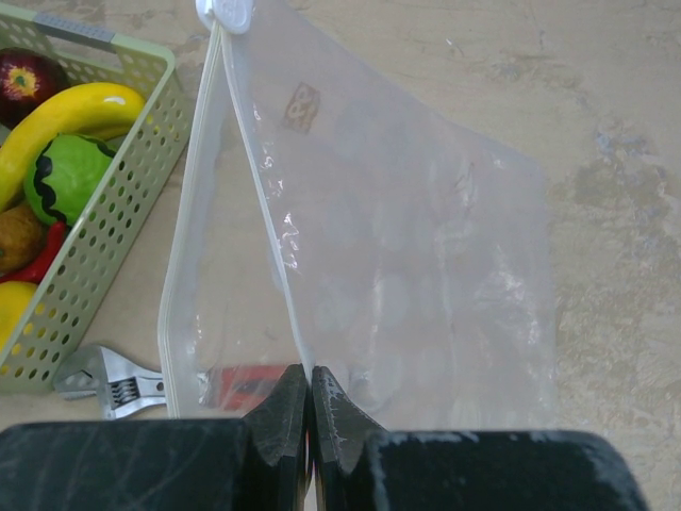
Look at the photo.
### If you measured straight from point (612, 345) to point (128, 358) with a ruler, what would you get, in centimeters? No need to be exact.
38cm

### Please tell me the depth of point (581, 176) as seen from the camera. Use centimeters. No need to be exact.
41cm

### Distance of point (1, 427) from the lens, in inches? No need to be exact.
14in

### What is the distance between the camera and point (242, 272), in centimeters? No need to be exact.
38cm

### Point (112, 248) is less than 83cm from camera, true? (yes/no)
yes

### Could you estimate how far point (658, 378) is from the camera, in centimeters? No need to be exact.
35cm

